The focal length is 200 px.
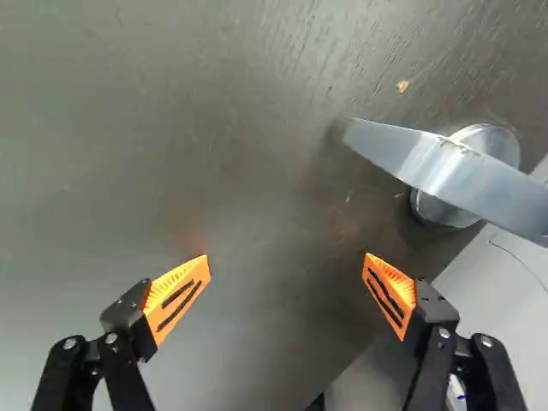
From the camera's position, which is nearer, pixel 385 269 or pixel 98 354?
pixel 98 354

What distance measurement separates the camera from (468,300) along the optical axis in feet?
1.589

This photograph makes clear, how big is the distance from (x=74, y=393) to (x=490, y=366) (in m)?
0.178

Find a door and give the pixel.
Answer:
(170, 128)

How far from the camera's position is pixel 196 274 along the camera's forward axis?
0.556ft

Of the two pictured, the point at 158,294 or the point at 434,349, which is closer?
the point at 434,349

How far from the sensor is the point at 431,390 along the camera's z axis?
79 millimetres

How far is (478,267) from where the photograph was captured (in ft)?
1.622

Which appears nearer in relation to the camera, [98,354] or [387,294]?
[98,354]

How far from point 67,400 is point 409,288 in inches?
6.98

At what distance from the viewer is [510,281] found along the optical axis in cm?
42.0

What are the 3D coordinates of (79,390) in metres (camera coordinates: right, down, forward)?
(-0.088, 0.076, 0.084)

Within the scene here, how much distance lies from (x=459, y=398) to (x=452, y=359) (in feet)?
1.651

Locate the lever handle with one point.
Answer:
(419,160)

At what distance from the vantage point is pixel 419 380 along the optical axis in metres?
0.083

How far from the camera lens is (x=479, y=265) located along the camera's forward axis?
1.617 ft

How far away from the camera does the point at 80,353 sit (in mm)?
94

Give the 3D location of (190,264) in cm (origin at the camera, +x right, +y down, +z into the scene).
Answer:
(-7.3, 4.0, 16.3)
